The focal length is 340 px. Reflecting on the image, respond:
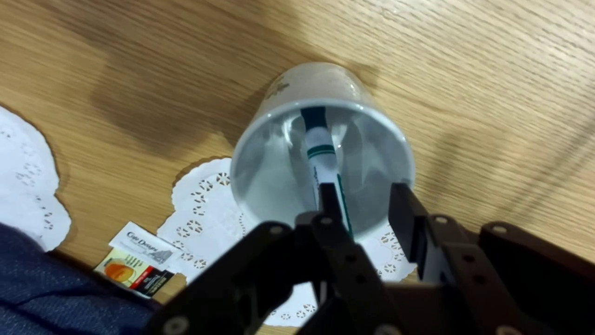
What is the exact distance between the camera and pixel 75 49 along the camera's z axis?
8.80 inches

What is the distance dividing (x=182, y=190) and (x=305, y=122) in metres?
0.131

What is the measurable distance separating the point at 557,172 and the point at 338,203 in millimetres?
239

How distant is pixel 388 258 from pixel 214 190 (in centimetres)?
18.0

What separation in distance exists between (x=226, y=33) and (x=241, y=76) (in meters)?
0.029

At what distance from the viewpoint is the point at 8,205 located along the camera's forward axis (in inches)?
11.51

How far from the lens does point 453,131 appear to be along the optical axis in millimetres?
260

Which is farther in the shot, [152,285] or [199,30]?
[152,285]

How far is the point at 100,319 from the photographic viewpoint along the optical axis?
1.036 ft

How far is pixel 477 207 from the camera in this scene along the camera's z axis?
30.2 cm

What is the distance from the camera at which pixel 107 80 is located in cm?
23.5

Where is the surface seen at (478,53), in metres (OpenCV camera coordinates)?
(0.119, -0.077, 0.227)

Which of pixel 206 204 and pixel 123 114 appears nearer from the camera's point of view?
pixel 123 114

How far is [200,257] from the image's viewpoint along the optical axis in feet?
1.083

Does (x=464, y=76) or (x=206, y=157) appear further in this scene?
(x=206, y=157)

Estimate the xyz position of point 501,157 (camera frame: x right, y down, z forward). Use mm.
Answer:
(161, -9, 273)

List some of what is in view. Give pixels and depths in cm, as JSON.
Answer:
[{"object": "marker", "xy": [323, 155], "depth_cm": 19.7}]

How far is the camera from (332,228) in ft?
0.402
